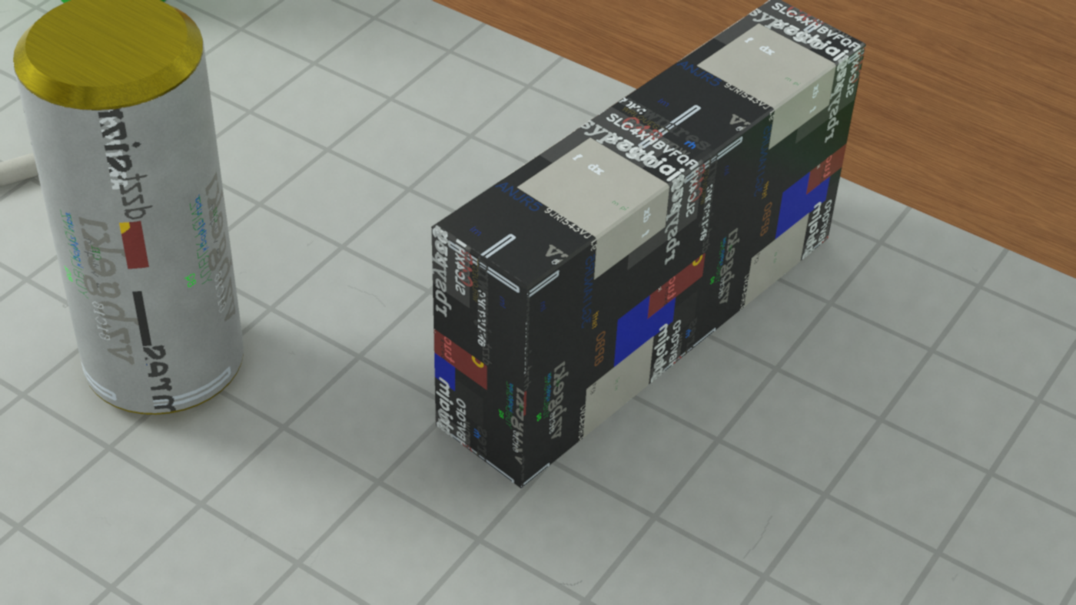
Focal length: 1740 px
The box located at column 637, row 236 sits 52.2 cm from the camera.
The can located at column 134, row 199 sits 49.9 cm from the camera.
The surface at column 130, row 54 sits 48.5 cm from the camera.
The surface at column 1072, row 468 sits 56.3 cm from the camera.
The surface at column 513, row 464 sits 54.5 cm from the camera.
The surface at column 393, row 45 sits 71.6 cm from the camera.
As the crow flies, the can located at column 134, row 199 to the box located at column 637, row 236 is 14.8 cm.
The depth of the surface at column 392, row 57 is 71.0 cm.
